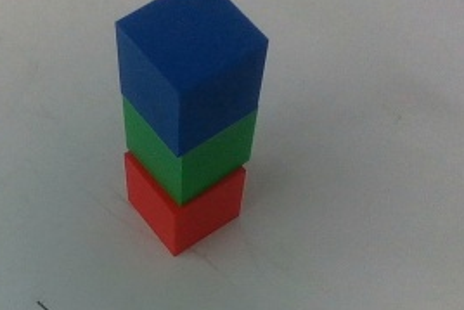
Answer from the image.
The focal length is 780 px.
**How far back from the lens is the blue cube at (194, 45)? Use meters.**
0.346m

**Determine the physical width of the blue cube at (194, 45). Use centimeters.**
6.8cm

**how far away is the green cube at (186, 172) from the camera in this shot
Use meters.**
0.391m

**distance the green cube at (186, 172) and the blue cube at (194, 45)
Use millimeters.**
67mm

